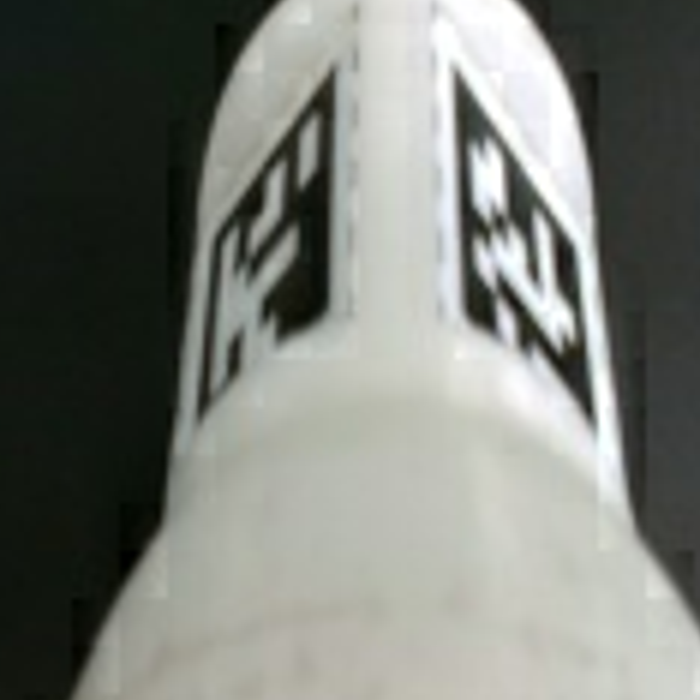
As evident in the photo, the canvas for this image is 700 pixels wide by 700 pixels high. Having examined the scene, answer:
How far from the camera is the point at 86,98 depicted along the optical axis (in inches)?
5.83

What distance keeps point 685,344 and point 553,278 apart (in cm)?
4.9

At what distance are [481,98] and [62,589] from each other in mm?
64

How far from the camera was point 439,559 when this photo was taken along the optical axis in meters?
0.06

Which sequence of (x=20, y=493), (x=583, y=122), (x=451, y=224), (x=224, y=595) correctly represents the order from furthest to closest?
(x=583, y=122) → (x=20, y=493) → (x=451, y=224) → (x=224, y=595)

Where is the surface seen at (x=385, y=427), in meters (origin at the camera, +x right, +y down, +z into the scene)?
(0.003, 0.003, 0.068)

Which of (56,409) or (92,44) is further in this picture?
(92,44)

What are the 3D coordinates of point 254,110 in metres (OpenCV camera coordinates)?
(-0.009, -0.013, 0.088)

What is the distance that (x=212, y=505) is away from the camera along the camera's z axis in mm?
69

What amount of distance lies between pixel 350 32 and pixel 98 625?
0.06 meters

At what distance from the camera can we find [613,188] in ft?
0.48

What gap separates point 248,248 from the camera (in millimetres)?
91

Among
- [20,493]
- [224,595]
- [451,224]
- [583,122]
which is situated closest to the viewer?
[224,595]

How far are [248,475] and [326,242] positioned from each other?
0.065 ft

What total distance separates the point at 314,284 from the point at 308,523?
0.02 metres

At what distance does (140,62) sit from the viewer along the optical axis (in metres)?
0.15

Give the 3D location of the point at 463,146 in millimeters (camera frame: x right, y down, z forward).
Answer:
(11, -11, 90)

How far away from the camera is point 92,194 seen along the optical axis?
0.14 m

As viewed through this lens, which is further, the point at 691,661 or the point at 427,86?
the point at 427,86

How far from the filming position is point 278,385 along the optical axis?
0.254ft

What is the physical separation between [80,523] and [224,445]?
54 millimetres

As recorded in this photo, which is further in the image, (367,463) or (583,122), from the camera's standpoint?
(583,122)

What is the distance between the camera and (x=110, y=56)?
0.15 metres
